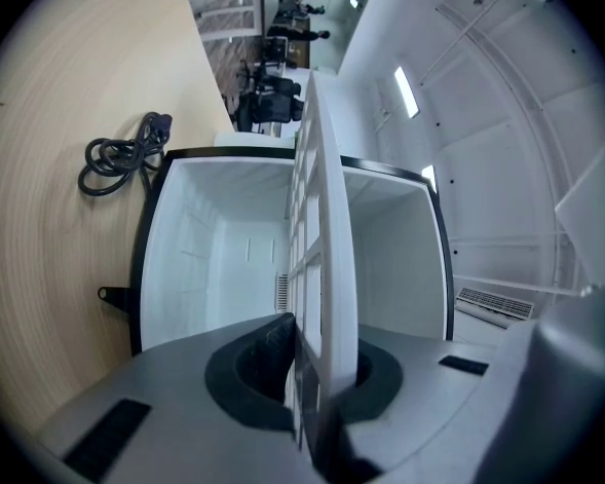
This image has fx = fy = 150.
- The spot at (362, 283) or the spot at (334, 100): which one is nearer the camera? Tell me briefly.
- Looks like the spot at (362, 283).
- Could you check if the spot at (186, 143) is closer to the camera than 400 millimeters? Answer yes or no.
- Yes.
- Along the viewing direction, how far away is the spot at (286, 259)? Tell me briefly.
- 368 millimeters from the camera.
- Say the depth of the spot at (385, 245). Tell me briefly.
- 323 millimeters or so.
